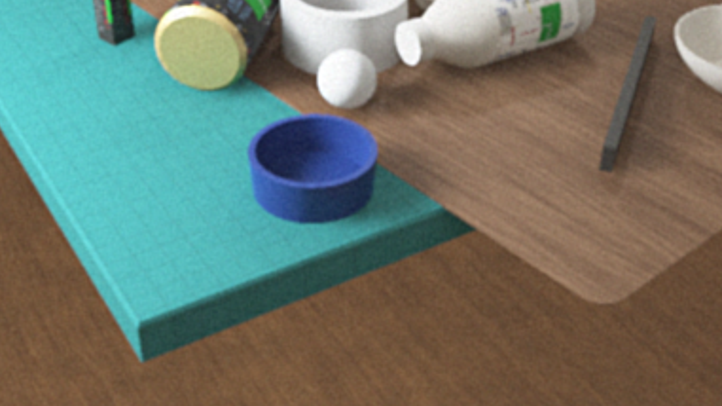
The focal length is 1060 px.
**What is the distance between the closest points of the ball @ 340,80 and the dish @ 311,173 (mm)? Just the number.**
40

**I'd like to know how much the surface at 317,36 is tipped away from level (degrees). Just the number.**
90

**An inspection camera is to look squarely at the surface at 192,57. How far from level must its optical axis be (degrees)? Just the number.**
0

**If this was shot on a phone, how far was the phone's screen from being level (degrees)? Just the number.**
53

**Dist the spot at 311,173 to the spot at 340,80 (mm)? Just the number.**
77

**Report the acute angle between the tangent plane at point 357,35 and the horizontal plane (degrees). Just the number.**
90

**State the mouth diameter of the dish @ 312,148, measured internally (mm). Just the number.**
71

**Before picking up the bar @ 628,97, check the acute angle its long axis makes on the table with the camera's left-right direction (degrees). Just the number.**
70

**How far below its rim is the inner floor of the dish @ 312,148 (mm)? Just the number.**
25

